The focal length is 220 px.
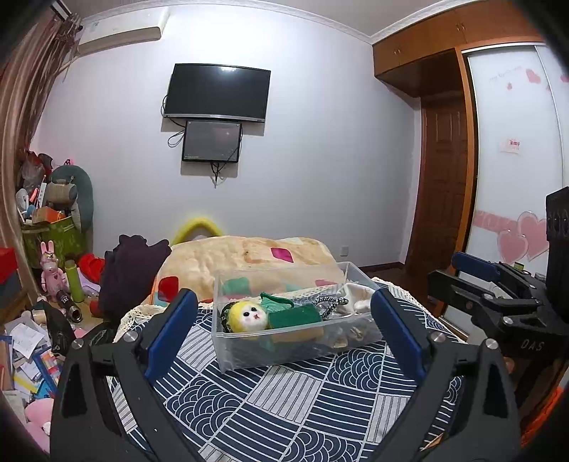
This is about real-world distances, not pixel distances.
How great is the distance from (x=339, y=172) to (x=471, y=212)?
113.1 centimetres

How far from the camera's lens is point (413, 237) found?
7.080 ft

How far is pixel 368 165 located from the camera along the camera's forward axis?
1882 millimetres

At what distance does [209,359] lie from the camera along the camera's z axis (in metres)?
0.254

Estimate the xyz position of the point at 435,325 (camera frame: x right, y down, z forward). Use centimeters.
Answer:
(27.3, 17.3, 30.1)

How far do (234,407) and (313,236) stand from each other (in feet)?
5.634

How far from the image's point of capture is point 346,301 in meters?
0.303

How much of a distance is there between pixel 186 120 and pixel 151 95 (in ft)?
1.211

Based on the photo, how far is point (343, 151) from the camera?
1.763 metres

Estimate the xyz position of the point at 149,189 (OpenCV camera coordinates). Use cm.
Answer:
(-97.3, -28.8, 133.6)

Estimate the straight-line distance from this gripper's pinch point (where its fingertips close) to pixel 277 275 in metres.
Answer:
0.272

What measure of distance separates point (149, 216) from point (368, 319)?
62.49 inches

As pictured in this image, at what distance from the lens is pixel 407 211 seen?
2.213 meters

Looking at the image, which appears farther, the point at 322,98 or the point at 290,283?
the point at 322,98

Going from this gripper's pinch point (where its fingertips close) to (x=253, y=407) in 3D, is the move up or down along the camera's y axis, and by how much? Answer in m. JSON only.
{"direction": "down", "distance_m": 0.172}

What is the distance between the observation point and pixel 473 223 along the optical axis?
1005 mm

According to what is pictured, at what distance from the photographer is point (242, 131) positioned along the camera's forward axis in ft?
4.766

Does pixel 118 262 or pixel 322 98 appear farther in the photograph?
pixel 322 98

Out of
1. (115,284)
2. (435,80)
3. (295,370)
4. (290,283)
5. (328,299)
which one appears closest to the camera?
(295,370)

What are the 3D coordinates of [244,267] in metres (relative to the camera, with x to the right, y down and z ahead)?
(-0.141, 0.129, 0.745)

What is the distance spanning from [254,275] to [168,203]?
132.1 centimetres

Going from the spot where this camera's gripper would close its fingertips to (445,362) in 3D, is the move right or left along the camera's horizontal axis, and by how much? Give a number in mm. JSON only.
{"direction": "right", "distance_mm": 57}

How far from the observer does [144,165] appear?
4.193ft

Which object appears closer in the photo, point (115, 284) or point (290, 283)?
point (290, 283)

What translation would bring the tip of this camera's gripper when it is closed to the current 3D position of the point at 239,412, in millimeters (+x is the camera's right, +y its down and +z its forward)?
(-52, 174, 51)

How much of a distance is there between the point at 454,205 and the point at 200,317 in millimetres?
2224

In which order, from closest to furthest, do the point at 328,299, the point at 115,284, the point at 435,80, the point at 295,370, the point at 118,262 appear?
the point at 295,370
the point at 328,299
the point at 115,284
the point at 118,262
the point at 435,80
